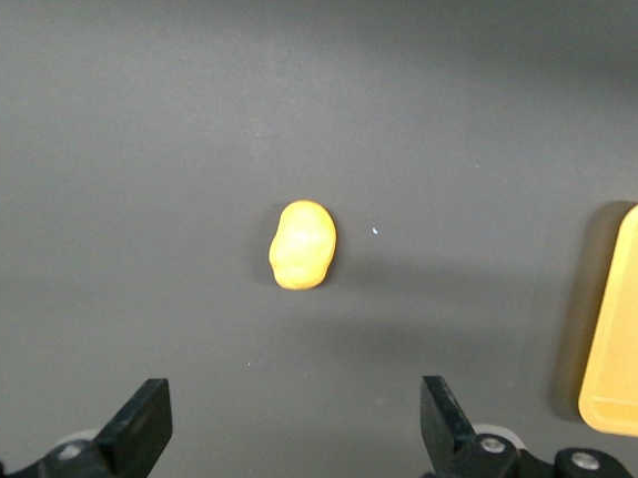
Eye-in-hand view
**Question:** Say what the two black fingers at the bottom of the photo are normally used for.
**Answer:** Grasping and holding objects

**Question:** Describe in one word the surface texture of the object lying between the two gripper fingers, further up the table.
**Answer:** Smooth

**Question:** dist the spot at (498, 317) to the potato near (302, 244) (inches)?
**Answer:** Just about 9.6 inches.

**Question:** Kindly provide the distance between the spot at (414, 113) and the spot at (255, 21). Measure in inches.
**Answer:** My estimate is 7.5 inches.

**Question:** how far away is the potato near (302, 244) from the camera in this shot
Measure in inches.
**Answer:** That's 16.9 inches.

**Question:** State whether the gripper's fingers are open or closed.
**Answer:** The gripper's fingers are open, spread wide apart.

